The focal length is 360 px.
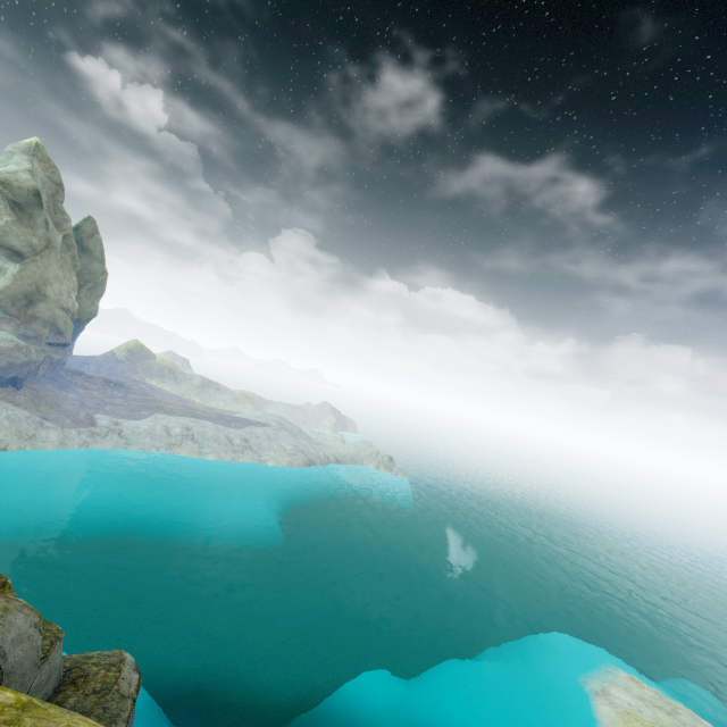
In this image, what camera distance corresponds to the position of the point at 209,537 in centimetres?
3347

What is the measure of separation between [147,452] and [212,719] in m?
26.3

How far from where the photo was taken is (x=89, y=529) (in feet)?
98.0

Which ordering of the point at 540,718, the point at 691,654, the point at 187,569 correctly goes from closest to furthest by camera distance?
the point at 540,718
the point at 187,569
the point at 691,654

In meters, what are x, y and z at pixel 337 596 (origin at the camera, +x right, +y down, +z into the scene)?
(-2.77, 25.27, 39.34)

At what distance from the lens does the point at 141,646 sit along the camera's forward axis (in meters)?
27.6

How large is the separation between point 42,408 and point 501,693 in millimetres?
46213

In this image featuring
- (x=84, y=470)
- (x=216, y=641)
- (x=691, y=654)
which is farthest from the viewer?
(x=691, y=654)

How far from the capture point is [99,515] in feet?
101

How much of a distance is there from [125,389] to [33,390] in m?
15.3

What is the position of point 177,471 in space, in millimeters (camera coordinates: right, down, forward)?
(-20741, 12115, 40594)

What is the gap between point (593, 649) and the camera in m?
25.0

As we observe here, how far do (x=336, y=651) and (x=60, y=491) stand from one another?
2717 cm

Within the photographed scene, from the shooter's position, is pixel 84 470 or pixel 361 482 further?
pixel 361 482

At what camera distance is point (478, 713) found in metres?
17.9

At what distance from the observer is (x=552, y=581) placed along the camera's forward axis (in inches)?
2313

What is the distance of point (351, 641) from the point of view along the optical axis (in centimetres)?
3325

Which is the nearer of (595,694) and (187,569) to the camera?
(595,694)

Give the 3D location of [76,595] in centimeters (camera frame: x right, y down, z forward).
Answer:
(-2208, 1788, 2798)

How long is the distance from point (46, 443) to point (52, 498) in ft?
27.5

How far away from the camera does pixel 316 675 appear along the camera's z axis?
95.9 feet

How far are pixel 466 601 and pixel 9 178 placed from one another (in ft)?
246

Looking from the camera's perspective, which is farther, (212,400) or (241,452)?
(212,400)
